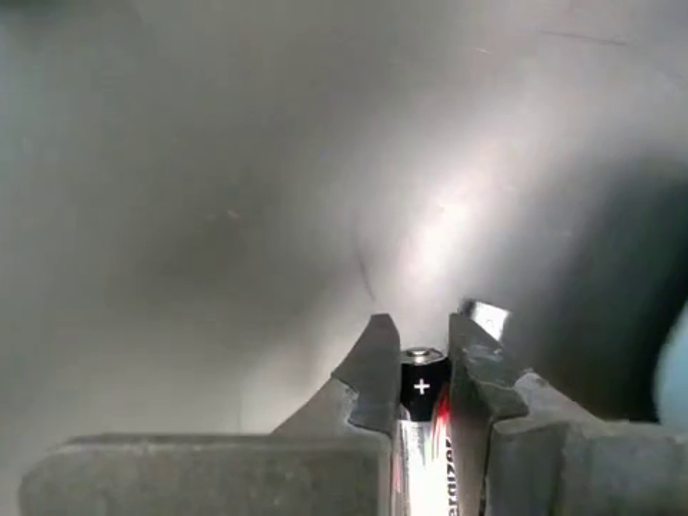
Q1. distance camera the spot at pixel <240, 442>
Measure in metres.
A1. I'd say 0.035 metres.

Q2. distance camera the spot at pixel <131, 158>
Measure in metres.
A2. I'd say 0.161 metres.

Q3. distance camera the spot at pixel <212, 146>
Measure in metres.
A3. I'd say 0.166 metres.

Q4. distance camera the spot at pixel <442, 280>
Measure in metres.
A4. I'd say 0.184 metres.

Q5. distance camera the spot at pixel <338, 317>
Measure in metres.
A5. I'd say 0.178 metres.

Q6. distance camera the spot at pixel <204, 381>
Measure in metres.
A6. I'd say 0.172 metres.

